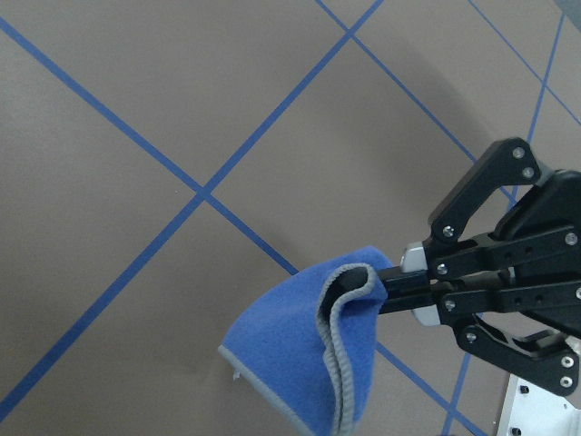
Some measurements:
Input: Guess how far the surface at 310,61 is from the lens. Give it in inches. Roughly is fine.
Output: approximately 24 in
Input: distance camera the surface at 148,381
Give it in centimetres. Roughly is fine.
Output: approximately 37 cm
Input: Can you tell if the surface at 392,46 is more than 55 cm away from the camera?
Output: yes
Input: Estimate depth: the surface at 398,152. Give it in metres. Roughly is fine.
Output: approximately 0.63 m
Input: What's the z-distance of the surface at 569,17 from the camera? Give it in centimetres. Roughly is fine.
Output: approximately 119 cm
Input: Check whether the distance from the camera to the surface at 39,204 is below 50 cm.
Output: yes
